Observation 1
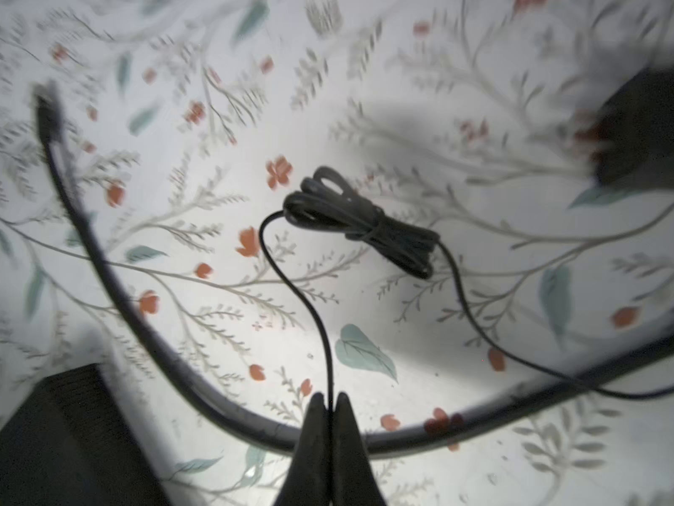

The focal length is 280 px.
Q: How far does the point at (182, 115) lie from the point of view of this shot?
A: 17.7 centimetres
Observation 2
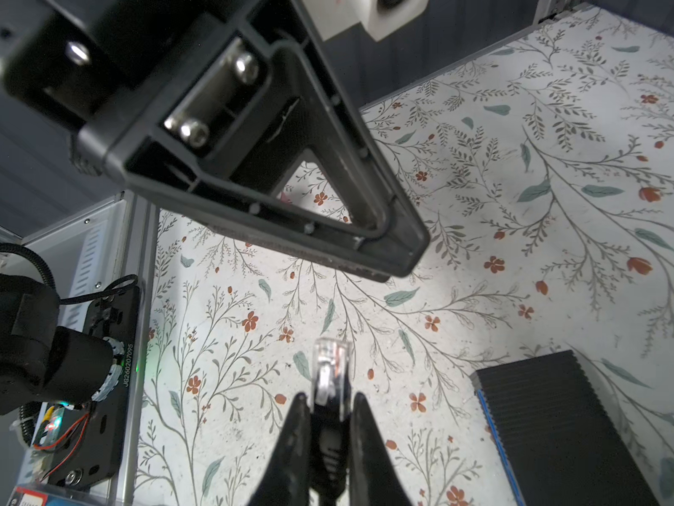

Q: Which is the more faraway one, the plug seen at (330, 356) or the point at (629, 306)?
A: The point at (629, 306)
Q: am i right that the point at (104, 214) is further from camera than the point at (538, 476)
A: Yes
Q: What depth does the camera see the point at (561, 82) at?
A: 35.6 centimetres
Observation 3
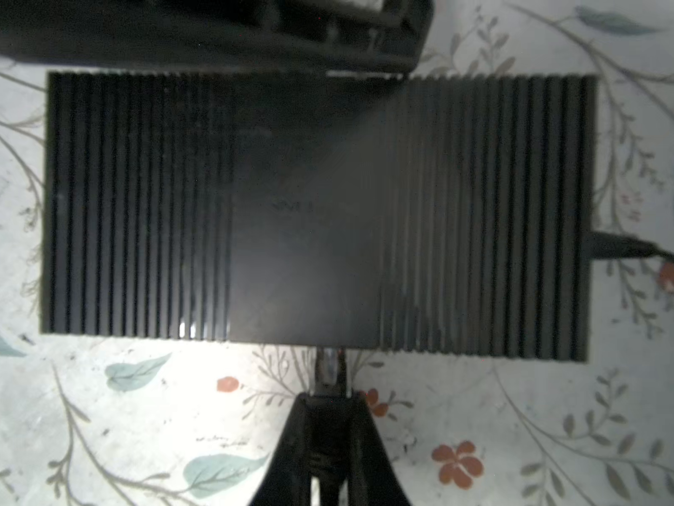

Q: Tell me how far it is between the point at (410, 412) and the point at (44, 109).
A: 16.7 centimetres
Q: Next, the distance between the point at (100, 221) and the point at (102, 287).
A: 1.6 centimetres
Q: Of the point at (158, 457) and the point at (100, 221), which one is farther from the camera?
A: The point at (158, 457)
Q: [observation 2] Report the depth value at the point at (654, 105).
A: 30.6 centimetres
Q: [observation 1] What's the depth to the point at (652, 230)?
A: 11.7 centimetres
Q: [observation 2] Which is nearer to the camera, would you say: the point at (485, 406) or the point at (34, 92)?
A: The point at (34, 92)
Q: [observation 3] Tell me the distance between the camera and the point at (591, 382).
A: 9.9 centimetres
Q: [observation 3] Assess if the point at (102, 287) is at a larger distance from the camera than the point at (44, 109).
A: No
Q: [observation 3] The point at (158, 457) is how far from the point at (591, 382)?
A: 15.4 centimetres
